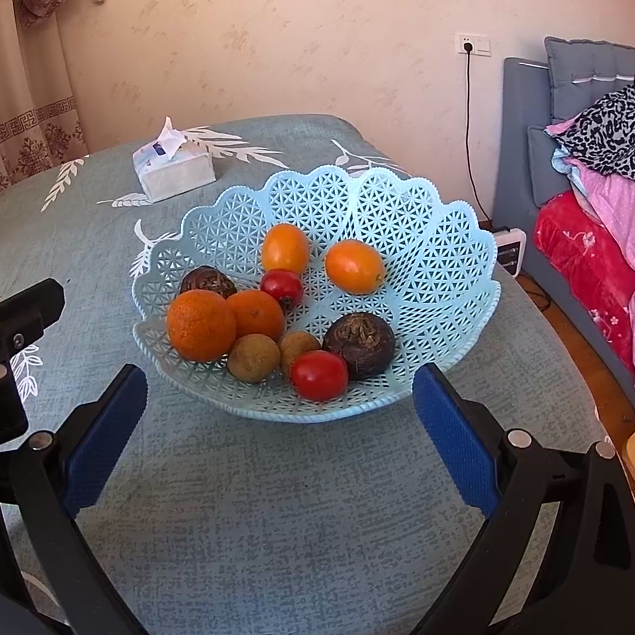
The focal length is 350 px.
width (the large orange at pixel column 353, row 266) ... 41 mm.
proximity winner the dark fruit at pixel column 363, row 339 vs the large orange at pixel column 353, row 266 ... The dark fruit.
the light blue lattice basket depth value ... 195 mm.
